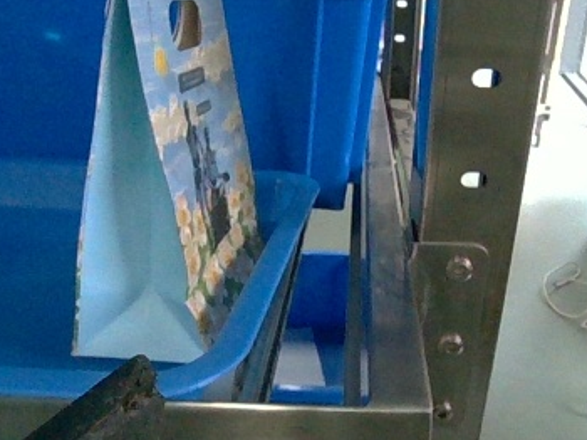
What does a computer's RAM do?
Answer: It holds data that's in use for quick access.
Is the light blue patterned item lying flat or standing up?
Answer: It is standing up, leaning a little to one side.
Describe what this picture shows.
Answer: A light blue item with a floral picture on its side stands in a blue plastic bin on a metal rack.
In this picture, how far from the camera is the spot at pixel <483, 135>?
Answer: Along the camera's viewing axis, the spot at pixel <483, 135> is 29.4 cm out.
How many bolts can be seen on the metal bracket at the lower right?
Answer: Three bolts.
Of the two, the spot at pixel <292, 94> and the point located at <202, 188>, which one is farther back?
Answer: Between the spot at pixel <292, 94> and the point located at <202, 188>, the one lying at greater depth is the spot at pixel <292, 94>.
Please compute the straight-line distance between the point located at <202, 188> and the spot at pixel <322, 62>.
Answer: The distance from the point located at <202, 188> to the spot at pixel <322, 62> is 17.4 cm.
